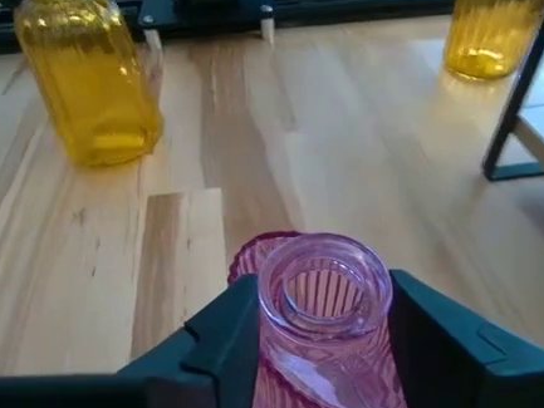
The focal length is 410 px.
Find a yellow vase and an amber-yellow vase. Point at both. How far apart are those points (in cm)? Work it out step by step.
Yellow vase: pixel (72, 33), depth ≈ 21.5 cm
Amber-yellow vase: pixel (496, 20), depth ≈ 29.7 cm
Offset across the image ≈ 27.3 cm
Depth offset = 29.7 - 21.5 = 8.2 cm
Distance = √(offset across the image² + depth offset²) = √(27.3² + 8.2²) = 28.5 cm
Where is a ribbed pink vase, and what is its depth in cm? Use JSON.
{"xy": [329, 394], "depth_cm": 9.8}
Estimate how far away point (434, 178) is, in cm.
24.8
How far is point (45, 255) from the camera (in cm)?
21.5
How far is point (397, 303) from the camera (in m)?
0.091
